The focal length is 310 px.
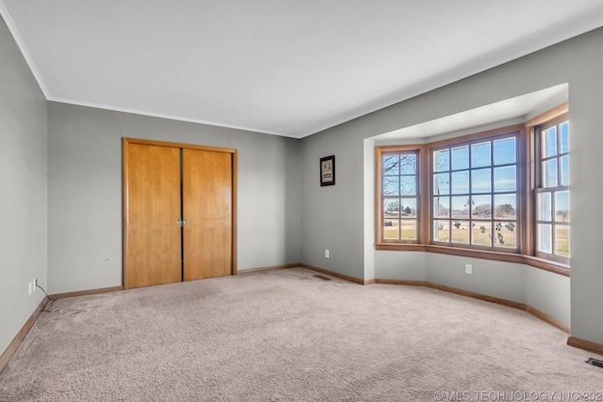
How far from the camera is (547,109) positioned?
9.86 feet

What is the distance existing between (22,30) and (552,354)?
4681mm

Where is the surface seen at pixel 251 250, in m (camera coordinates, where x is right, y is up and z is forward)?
(-0.86, -0.85, 5.34)

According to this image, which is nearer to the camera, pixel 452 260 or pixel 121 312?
pixel 121 312

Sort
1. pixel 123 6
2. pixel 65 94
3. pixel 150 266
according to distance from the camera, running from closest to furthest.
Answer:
pixel 123 6 → pixel 65 94 → pixel 150 266

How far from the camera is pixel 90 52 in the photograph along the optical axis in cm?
270

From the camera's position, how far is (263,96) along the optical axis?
3775 mm

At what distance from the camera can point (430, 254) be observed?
431cm

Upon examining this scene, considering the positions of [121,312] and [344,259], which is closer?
[121,312]

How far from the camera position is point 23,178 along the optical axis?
278 centimetres

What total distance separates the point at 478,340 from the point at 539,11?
251 centimetres

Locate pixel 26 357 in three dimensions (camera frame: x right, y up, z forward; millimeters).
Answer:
(-2067, -1176, 2334)

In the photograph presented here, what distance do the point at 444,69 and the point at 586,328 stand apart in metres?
2.49

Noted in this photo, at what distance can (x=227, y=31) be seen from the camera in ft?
7.83

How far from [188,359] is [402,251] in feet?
10.4

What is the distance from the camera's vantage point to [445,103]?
3.42 m

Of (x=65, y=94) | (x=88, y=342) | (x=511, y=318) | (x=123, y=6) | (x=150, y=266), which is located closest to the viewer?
(x=123, y=6)

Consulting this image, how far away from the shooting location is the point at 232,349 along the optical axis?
245 centimetres

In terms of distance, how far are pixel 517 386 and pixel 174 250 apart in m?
4.25

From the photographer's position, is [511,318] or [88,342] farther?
[511,318]

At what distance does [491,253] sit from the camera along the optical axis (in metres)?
3.62

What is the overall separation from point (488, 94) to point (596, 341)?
224cm

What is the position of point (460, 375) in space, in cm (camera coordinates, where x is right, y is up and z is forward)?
(105, -116, 205)
